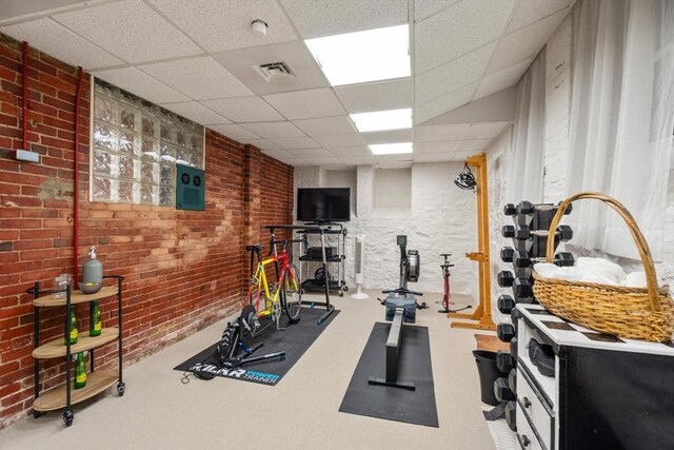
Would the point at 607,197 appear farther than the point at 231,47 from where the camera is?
No

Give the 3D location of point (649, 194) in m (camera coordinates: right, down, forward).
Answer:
(1.31, -0.13, 1.22)

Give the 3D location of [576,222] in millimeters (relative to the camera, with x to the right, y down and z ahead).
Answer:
(1371, -12, 1660)

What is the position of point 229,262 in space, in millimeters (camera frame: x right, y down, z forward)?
(-1580, 555, 4246)

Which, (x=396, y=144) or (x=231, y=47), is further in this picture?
(x=396, y=144)

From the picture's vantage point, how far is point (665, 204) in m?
1.17

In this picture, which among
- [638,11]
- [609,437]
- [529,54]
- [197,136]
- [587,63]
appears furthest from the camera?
[197,136]

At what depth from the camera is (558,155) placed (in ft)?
6.86

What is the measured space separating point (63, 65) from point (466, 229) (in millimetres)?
5805

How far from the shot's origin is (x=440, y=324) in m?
3.99

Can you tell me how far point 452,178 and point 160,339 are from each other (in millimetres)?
5279

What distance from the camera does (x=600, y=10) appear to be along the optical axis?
150cm

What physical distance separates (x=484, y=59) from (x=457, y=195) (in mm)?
3532

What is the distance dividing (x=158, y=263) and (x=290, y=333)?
1.69m

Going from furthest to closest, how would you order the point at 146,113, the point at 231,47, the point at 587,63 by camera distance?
1. the point at 146,113
2. the point at 231,47
3. the point at 587,63

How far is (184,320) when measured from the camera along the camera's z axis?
3428 millimetres

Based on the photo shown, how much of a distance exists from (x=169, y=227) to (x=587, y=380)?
139 inches

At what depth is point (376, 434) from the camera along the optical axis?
1891 mm

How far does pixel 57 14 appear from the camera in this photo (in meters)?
1.67

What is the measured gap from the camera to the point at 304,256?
5598 millimetres

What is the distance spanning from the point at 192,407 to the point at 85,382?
33.2 inches

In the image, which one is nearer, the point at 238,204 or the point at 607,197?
the point at 607,197

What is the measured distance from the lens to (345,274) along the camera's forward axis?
620cm
